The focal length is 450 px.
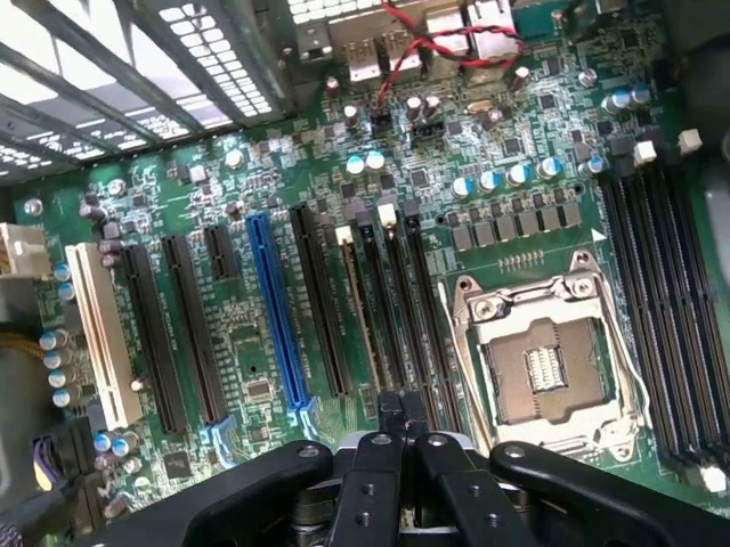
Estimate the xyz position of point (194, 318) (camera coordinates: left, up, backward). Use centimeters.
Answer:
(7.9, -1.9, -21.0)

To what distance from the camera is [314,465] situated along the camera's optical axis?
98 millimetres

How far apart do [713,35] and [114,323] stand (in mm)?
289

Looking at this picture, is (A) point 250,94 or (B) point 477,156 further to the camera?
(B) point 477,156

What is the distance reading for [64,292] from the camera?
0.678 ft

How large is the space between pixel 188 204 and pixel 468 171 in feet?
0.437

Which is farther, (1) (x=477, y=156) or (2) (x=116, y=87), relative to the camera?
(1) (x=477, y=156)

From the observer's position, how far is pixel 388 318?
20.9cm

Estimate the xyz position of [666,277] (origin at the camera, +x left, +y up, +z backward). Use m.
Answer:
(-0.141, 0.001, -0.207)

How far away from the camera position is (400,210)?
0.206 m

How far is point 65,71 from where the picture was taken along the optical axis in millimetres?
136

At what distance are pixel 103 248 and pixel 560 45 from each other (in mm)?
232

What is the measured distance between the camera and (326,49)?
184 mm

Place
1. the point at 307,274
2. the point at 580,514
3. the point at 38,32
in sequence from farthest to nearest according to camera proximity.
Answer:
the point at 307,274 > the point at 38,32 > the point at 580,514

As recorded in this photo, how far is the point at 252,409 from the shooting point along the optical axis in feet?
0.705

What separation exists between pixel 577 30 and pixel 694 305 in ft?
0.455

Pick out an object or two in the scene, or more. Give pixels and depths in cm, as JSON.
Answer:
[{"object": "CPU socket", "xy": [545, 370], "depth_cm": 20.9}]

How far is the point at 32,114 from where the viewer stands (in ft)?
0.514
